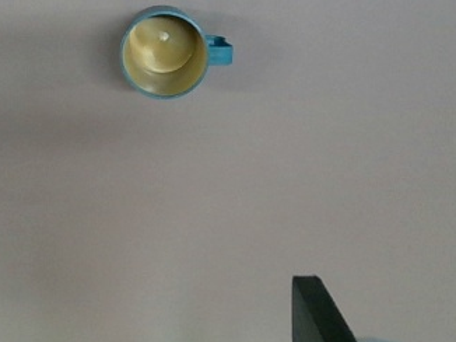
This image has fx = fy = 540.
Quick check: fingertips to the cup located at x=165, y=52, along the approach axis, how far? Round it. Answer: 42 centimetres
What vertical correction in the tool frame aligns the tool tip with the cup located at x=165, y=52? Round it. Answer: 5 centimetres up
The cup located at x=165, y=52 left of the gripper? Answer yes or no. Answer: no
